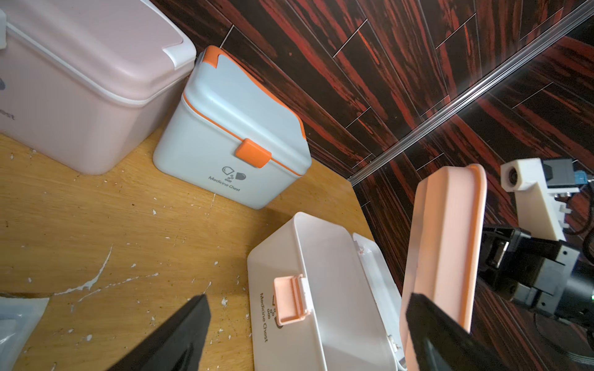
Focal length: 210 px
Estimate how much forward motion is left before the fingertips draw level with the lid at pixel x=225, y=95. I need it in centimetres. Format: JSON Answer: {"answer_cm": 23.3}
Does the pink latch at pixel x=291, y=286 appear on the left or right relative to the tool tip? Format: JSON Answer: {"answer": "left"}
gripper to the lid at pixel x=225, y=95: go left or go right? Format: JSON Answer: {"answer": "left"}
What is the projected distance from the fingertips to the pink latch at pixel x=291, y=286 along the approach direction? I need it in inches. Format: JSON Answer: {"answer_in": 4.3}
